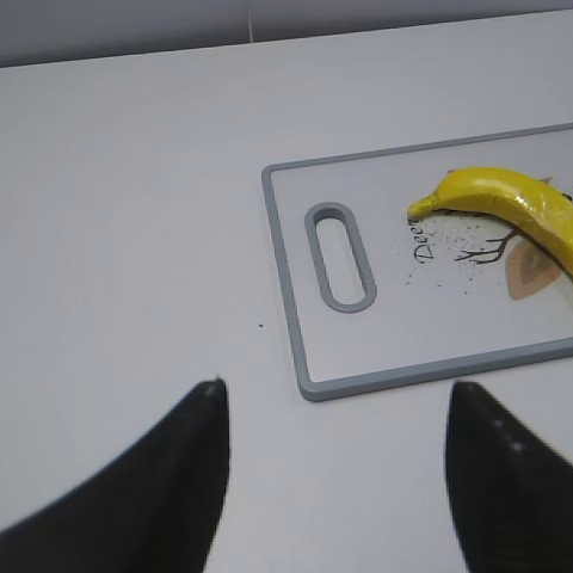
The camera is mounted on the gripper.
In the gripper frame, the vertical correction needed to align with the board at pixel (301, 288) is 90 millimeters down.
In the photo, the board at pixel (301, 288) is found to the left of the gripper.
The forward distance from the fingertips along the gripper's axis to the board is 294 millimeters.
